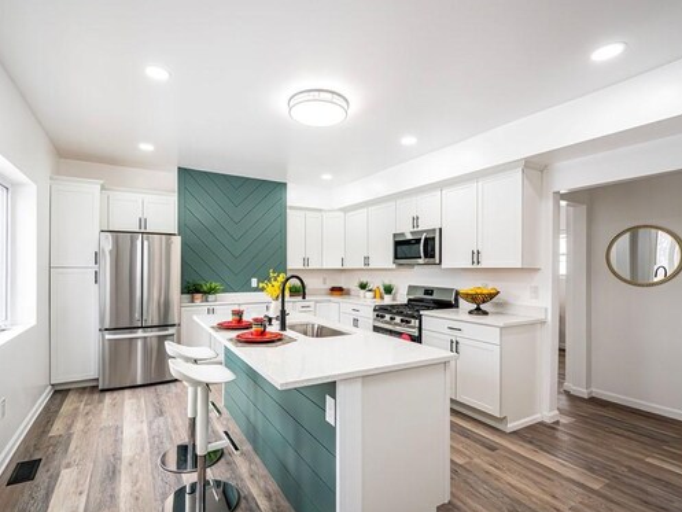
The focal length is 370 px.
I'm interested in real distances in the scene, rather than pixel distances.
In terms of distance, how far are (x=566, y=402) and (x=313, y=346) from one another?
329 centimetres

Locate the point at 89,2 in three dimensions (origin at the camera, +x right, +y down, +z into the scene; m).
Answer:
(-1.26, -1.26, 1.79)

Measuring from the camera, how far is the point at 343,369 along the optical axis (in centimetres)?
163

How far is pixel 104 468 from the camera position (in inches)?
91.7

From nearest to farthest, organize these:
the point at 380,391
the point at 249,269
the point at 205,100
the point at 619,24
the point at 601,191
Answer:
the point at 380,391 < the point at 619,24 < the point at 205,100 < the point at 601,191 < the point at 249,269

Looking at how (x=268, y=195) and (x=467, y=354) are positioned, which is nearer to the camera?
(x=467, y=354)

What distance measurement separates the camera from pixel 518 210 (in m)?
3.44

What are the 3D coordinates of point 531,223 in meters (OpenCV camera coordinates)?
(1.74, -0.30, 3.51)

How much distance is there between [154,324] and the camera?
13.5 feet

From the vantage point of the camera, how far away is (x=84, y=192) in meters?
3.91

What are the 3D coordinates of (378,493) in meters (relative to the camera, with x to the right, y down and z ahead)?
(0.17, 1.12, 1.71)

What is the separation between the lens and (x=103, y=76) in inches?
97.2

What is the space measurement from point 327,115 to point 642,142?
92.7 inches

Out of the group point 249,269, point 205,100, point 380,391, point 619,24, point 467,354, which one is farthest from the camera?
point 249,269

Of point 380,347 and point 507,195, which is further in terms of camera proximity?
point 507,195

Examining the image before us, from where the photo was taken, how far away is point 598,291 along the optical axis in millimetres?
4139

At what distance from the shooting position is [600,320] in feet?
13.5

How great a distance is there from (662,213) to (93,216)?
5823 millimetres

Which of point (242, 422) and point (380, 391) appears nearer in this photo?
point (380, 391)

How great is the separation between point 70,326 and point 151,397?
121 cm

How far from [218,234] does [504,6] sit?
4167mm

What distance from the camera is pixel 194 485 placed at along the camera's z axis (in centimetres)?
213

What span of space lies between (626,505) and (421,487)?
1.30 m
